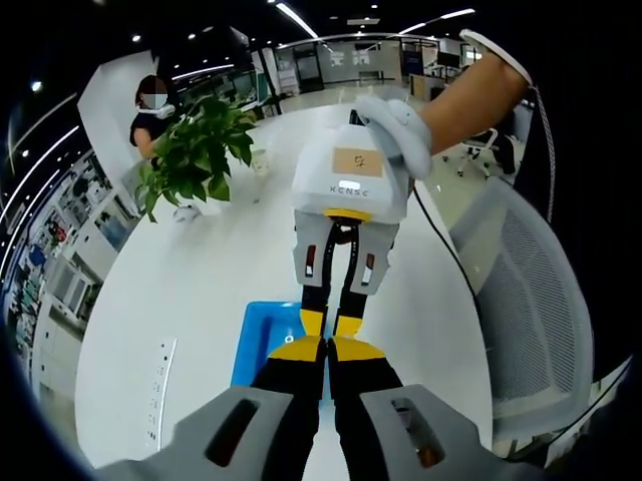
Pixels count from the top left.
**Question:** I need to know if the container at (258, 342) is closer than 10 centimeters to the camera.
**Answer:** No

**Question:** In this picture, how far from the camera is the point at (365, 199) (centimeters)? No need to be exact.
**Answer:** Approximately 10 centimeters

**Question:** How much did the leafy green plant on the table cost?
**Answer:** Can't tell from the photo.

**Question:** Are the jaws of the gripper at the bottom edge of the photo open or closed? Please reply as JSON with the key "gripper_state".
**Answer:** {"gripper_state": "closed"}

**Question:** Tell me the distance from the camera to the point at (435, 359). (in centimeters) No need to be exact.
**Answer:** Approximately 25 centimeters

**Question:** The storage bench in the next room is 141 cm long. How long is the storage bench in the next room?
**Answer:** The storage bench in the next room is 141 cm long.

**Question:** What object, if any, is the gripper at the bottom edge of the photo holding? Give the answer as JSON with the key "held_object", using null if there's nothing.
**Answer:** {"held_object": null}

